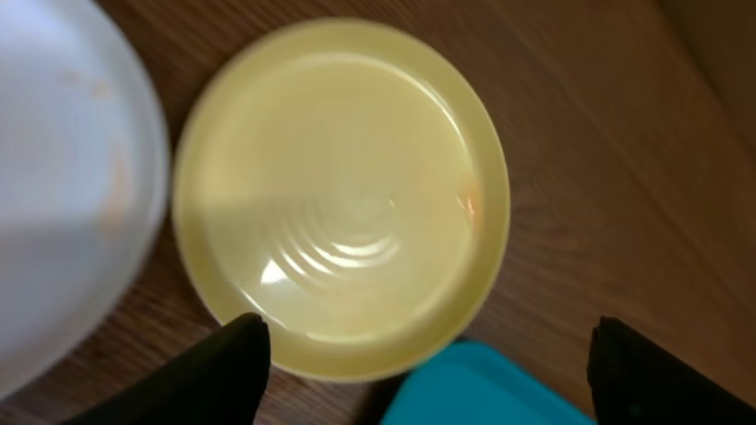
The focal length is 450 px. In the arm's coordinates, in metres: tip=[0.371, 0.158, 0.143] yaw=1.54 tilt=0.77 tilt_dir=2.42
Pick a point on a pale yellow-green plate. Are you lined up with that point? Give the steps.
Pale yellow-green plate: pixel (342, 195)
Going straight down, the gripper lands at: (266, 272)
Error right in the image ≈ 0.038 m
Error up in the image ≈ 0.041 m
Image right, in the arm's axes = (cos(yaw), sin(yaw)) = (cos(1.54), sin(1.54)) = (0.031, 1.000)
Image up, in the arm's axes = (-sin(yaw), cos(yaw)) = (-1.000, 0.031)
Move = error right * image right + error up * image up = 0.038 * (0.031, 1.000) + 0.041 * (-1.000, 0.031) = (-0.040, 0.039) m
New position = tip + move = (0.371, 0.158) + (-0.040, 0.039) = (0.331, 0.197) m
Length of the move = sqrt((-0.040)^2 + 0.039^2) = 0.056 m
Lined up (within 0.02 m)? 0.056 >= 0.02, so no
